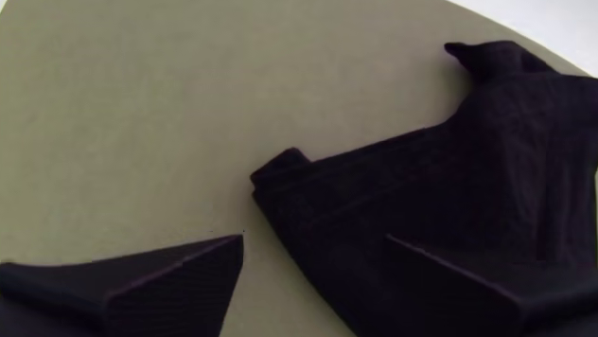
[request] I'm wondering how far the spot at (162, 89) is from the spot at (74, 133). Answer in inches. No need to be exact. Digits only.
[reply] 2
[request] Give me the range from the camera to the spot at (359, 9). Answer in inches. No need to be exact. Digits only.
[reply] 7
[request] So is the spot at (107, 0) further from the camera than 10 inches, would you say?
[reply] nope
[request] Work out how far the spot at (74, 133) is from the camera's viewpoint. Answer in inches. No need to be exact. Digits only.
[reply] 6
